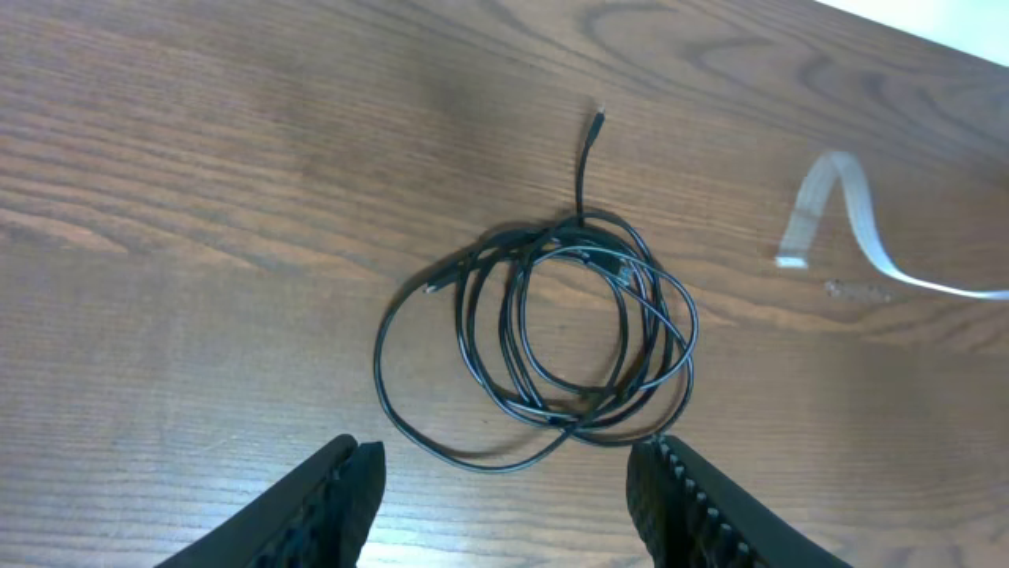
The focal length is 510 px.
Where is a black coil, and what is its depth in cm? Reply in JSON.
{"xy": [573, 242], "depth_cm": 38.7}
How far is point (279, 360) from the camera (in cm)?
32.7
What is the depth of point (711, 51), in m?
0.477
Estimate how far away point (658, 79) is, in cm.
45.3
